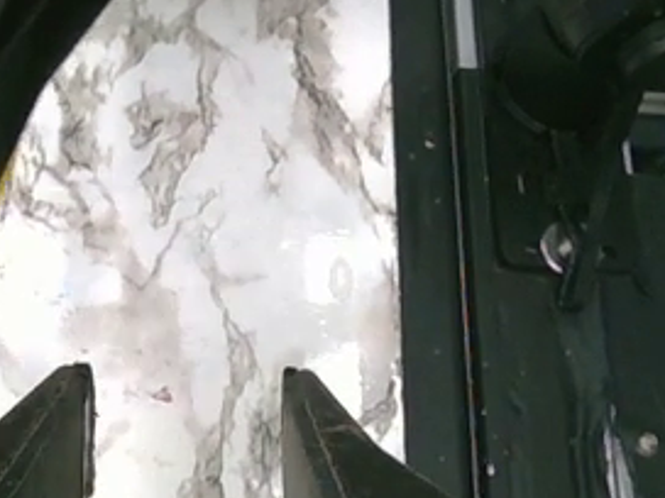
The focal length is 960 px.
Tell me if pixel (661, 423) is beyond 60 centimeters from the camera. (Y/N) N
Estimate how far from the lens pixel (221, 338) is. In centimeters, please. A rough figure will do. 43
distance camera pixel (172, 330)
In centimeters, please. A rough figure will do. 43
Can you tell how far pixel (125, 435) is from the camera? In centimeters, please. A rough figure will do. 41
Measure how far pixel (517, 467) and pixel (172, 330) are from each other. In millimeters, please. 168
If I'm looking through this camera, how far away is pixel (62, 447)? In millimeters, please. 115
